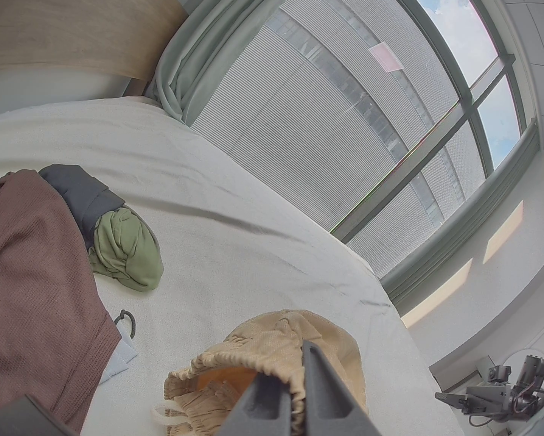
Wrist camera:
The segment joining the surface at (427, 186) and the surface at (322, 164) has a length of 90.9 centimetres.
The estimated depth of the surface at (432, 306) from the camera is 143.0 centimetres.
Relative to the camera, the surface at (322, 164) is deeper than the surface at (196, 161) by 58.9 centimetres.
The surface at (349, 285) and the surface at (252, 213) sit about 53.5 centimetres from each other.
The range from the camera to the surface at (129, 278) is 23.3 centimetres.
